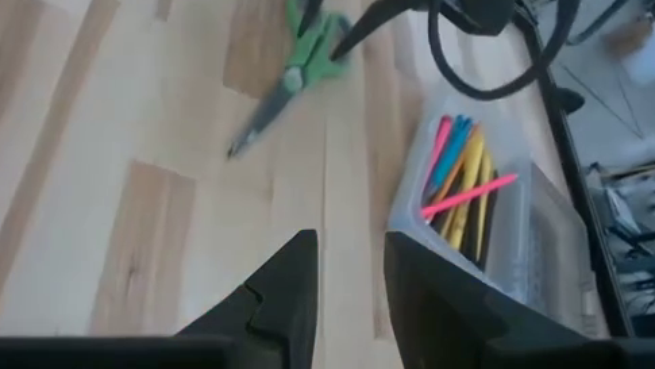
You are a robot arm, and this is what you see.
Which way is the pink pencil near (461,198), left or right of the gripper jaws? Answer in a sentence.
To line up with the pink pencil near (461,198), the gripper must shift right.
how far in front of the tool tip is the pink pencil near (461,198), along the approach
Measure in mm. Answer in a sentence.
To be level with the pink pencil near (461,198), the gripper must still advance 255mm.
